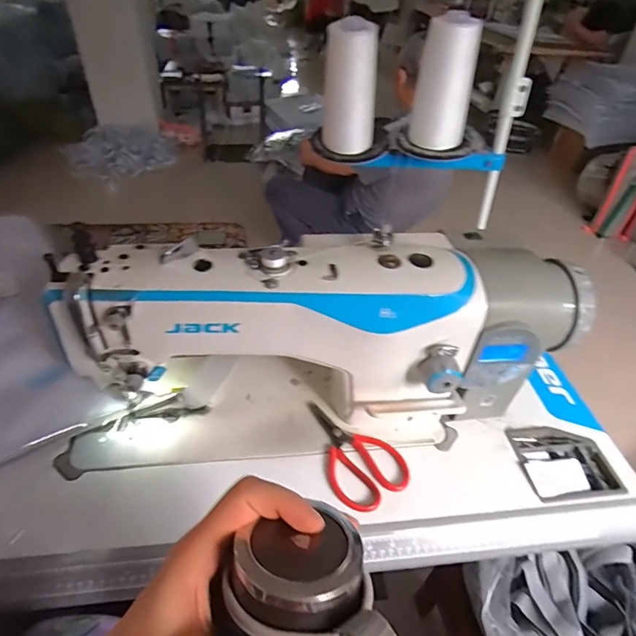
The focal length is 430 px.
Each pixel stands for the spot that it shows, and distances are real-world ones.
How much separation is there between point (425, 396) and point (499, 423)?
14.6 centimetres

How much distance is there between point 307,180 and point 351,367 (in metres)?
1.779

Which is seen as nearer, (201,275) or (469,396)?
(201,275)

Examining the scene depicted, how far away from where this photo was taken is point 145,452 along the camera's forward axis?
0.549 meters

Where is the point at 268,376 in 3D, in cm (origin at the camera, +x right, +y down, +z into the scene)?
(-7.1, 8.4, 61.6)

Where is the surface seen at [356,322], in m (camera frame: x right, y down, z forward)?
(0.039, 0.005, 0.436)

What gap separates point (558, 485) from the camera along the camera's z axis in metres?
0.527

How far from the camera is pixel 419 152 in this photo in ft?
2.141

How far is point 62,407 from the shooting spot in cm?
54.0

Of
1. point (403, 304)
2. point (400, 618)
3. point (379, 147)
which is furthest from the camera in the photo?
point (400, 618)

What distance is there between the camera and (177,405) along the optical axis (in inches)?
22.25

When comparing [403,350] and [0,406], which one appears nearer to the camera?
[403,350]

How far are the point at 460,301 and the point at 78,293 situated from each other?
0.365m

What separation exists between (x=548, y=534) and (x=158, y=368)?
0.486m

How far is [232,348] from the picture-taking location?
47.1cm

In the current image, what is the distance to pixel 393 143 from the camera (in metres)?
0.651

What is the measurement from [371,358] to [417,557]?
22.4 cm

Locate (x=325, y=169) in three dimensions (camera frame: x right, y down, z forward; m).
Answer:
(0.030, -0.590, 1.723)

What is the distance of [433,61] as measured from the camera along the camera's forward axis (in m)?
0.592

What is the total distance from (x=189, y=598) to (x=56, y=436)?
39.7 cm

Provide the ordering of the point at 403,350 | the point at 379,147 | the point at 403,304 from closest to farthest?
the point at 403,304 < the point at 403,350 < the point at 379,147

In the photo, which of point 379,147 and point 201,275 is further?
point 379,147

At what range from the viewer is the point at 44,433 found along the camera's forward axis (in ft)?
1.694
